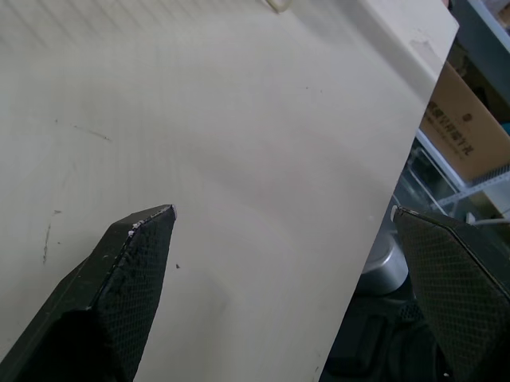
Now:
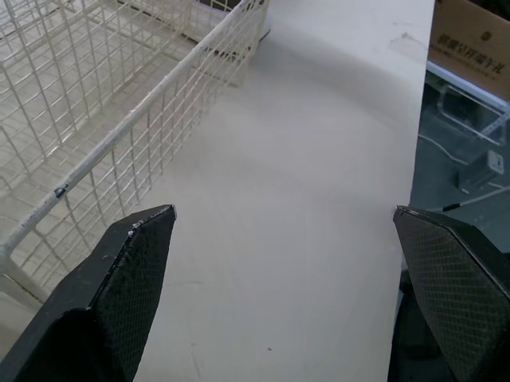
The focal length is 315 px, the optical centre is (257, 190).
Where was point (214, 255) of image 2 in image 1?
[145, 104]
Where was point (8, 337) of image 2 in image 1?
out of view
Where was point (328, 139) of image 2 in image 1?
[332, 76]
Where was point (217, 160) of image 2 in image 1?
[197, 18]
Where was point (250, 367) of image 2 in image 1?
hidden
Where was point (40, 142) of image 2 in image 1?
out of view
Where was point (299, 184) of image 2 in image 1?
[286, 95]
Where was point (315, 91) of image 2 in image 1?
[331, 30]
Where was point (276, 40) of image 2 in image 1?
out of view
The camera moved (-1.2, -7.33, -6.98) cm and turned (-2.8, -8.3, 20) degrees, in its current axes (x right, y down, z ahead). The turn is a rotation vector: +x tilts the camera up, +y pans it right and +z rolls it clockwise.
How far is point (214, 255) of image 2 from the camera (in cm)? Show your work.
Match in image 1: (145, 104)
Lens distortion: small
Corrected for the turn = (145, 104) rotated by (2.8, 8.3, -20) degrees = (168, 126)
Parallax in y = 126 − 255 = -129 px
Pixels from centre = 126 − 190 = -64 px
Depth = (focal length × move down − pixels from centre × move ahead) / parallax = (315 × (-7.33) − (-64) × (-6.98)) / (-129) = (-2308.95 − 446.72) / (-129) = -2755.67 / (-129) = 21.4 cm
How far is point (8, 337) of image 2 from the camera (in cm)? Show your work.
Match in image 1: out of view, so can't triangulate
Estimated depth ≈ 16.0 cm
